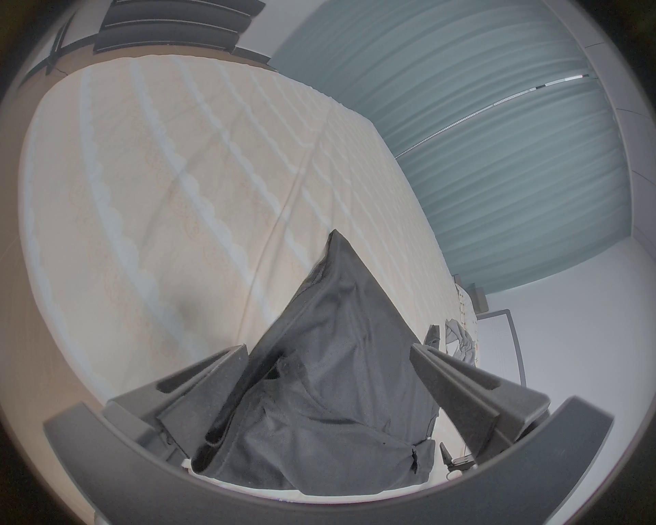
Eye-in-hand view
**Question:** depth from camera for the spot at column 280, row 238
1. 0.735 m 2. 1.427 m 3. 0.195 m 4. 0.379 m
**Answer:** 3

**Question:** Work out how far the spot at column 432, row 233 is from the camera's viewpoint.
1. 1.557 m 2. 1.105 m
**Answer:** 2

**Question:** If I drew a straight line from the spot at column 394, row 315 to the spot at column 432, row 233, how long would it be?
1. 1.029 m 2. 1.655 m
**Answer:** 1

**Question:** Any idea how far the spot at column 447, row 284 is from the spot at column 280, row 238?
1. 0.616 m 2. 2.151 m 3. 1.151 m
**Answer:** 3

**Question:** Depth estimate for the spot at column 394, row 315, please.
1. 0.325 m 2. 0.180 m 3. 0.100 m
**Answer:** 1

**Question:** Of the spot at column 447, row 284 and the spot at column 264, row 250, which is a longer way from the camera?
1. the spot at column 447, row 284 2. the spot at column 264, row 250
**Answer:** 1

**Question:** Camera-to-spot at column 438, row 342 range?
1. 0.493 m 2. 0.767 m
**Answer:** 1

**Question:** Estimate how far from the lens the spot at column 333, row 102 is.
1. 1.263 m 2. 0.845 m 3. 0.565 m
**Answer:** 3

